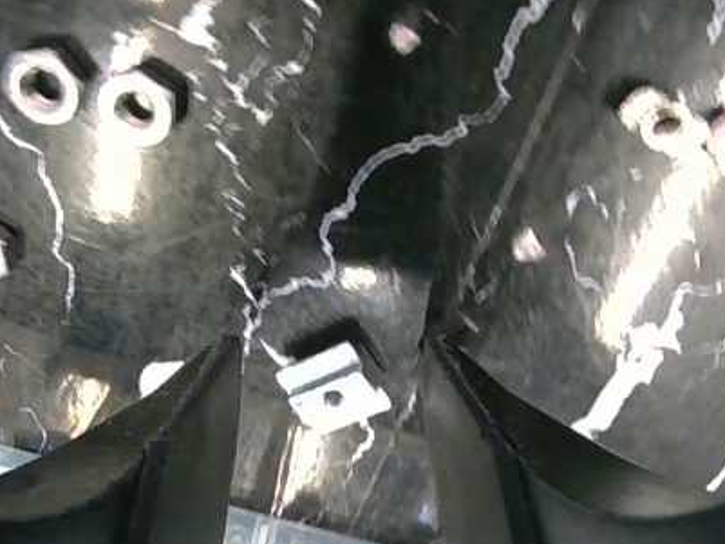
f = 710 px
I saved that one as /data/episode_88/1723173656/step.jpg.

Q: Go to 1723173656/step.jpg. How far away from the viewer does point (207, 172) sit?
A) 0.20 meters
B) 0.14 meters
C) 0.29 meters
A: B)
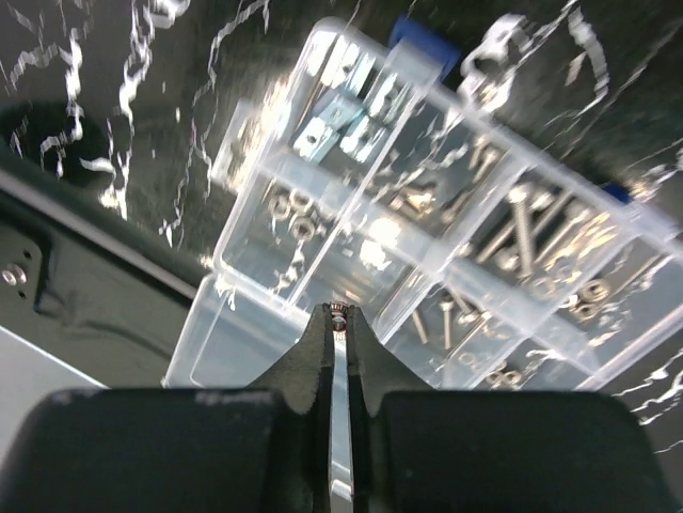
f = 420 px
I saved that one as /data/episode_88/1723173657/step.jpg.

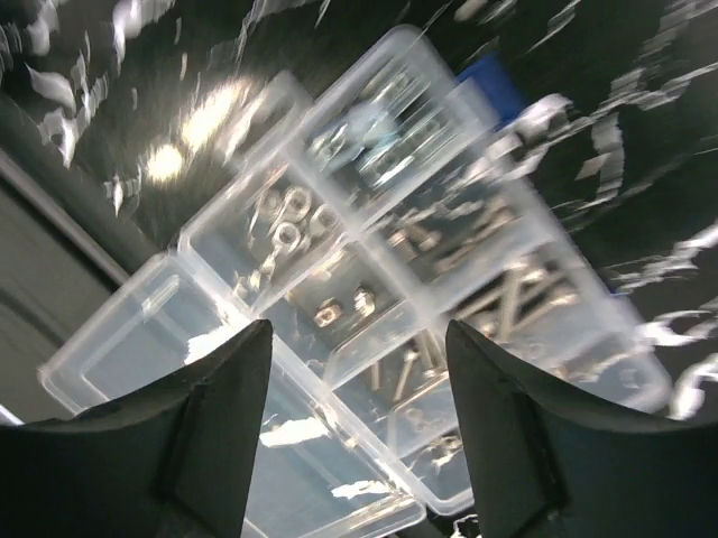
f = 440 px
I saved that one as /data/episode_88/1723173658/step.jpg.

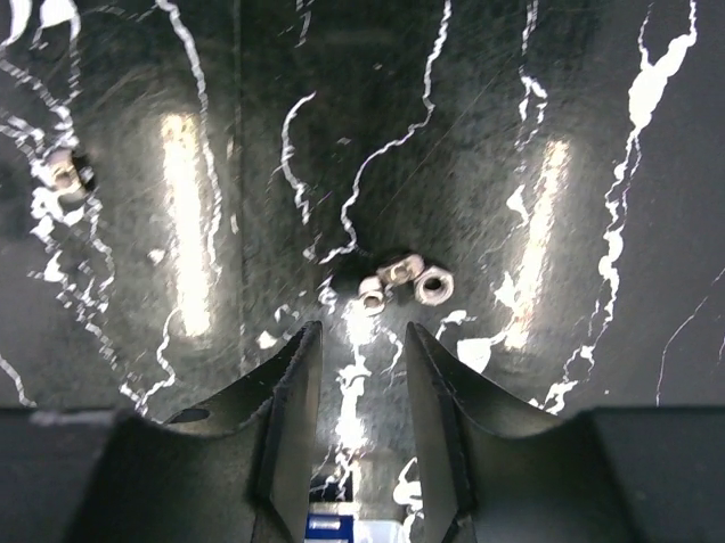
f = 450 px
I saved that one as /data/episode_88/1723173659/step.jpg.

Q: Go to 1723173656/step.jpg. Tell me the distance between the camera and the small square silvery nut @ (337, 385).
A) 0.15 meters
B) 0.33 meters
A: A)
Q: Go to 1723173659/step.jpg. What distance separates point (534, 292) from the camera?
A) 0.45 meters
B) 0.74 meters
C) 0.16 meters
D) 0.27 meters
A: C)
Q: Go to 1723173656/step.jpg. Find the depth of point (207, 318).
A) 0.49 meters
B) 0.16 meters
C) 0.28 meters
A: B)
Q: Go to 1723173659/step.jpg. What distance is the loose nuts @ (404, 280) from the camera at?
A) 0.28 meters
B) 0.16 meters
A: B)
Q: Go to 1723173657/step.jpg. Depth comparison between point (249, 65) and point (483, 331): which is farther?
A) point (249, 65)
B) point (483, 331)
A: B)
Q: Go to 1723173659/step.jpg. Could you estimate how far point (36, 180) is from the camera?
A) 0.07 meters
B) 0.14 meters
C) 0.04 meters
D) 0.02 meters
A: B)
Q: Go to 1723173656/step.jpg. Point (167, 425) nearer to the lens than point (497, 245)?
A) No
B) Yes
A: B)
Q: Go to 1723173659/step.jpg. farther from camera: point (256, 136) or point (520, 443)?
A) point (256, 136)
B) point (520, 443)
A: A)
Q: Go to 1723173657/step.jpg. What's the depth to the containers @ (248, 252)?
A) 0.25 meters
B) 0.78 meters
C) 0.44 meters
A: A)
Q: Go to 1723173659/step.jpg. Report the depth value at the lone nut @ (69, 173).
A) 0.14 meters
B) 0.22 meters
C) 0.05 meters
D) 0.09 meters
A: A)
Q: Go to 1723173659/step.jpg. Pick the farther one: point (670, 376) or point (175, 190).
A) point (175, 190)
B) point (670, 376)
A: B)
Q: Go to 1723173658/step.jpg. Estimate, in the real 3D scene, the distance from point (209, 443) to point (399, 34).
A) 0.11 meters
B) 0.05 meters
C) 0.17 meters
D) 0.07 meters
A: C)
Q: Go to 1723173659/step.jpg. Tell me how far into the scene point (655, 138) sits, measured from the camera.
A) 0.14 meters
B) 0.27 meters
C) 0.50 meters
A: A)
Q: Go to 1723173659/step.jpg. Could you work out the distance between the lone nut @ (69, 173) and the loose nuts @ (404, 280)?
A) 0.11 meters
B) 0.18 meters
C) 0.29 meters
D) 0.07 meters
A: A)
